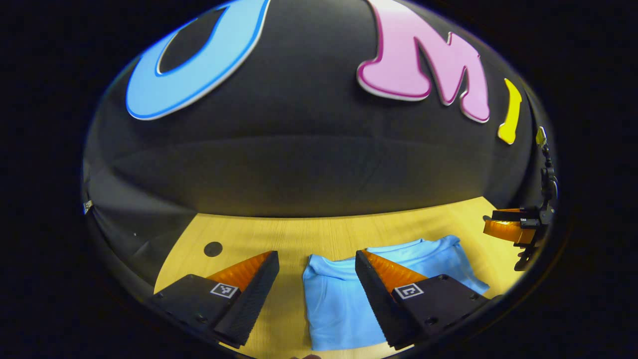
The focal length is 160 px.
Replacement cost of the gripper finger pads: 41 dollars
depth of the spot at (297, 134)
(in metres)
Answer:
approximately 0.196 m
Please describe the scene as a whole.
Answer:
A wide-angle camera looks past two gripper fingers with orange inner surfaces towards a light wooden table on which a piece of blue fabric lies. Behind the table hangs a dark backdrop decorated with large, colourful letters.
What's the depth to the spot at (321, 265), in metres?
Answer:
approximately 0.263 m
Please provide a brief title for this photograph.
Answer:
Robot Workspace Through a Fisheye Lens
Which sits in front relative to the camera, the light blue cotton shirt @ (339, 299) or the spot at (262, 291)?
Answer:
the spot at (262, 291)
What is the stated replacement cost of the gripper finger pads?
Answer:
The stated replacement cost of the gripper finger pads is 41 dollars.
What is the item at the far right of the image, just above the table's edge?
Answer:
It appears to be part of another robotic gripper, with black parts and an orange section.
